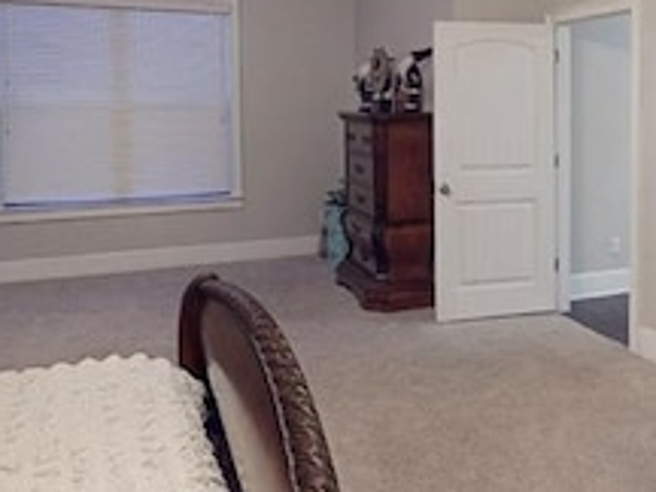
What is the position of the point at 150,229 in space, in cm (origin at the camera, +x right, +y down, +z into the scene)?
(-139, -19, 665)

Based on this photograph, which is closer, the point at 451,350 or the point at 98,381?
the point at 98,381

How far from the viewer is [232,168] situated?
671cm

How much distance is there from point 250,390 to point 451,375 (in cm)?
241

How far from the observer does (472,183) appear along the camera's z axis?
4620mm

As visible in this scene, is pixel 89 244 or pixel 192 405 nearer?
pixel 192 405

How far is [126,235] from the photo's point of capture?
6.62 metres

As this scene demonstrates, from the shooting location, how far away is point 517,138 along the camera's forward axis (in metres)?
4.60

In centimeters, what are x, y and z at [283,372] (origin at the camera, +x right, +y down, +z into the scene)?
(-6, 23, 150)

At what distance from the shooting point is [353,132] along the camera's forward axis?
18.1 ft

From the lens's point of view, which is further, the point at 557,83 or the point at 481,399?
the point at 557,83

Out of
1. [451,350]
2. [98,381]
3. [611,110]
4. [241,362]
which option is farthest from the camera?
[611,110]

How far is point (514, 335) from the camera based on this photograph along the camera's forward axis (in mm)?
4435

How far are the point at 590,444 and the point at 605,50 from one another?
10.1ft

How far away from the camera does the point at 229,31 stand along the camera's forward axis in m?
6.48

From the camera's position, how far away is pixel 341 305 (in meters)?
5.27

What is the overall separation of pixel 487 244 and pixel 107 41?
359 centimetres

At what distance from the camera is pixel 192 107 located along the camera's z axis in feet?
21.6

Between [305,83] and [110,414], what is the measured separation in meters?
5.15

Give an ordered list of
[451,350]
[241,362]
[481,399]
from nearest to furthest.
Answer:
1. [241,362]
2. [481,399]
3. [451,350]

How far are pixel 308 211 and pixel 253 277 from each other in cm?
104

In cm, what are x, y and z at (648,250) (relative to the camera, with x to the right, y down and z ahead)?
(174, 3, 384)

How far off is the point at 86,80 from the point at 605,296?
14.4 feet
